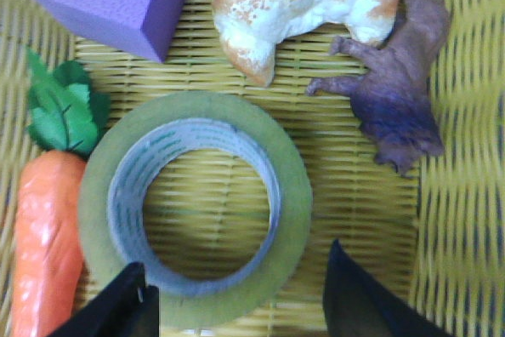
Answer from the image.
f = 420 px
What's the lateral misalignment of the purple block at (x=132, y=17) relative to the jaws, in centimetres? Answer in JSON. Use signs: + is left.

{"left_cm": 5.1}

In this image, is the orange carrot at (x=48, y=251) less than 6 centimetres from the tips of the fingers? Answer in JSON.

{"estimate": false}

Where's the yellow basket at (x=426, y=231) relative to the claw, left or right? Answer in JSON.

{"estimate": "right"}

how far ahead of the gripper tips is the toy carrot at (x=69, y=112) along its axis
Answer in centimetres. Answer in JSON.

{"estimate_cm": 12.3}

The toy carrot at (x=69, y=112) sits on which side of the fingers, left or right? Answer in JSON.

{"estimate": "left"}

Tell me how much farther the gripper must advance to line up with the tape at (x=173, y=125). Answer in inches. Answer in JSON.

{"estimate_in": 4.1}

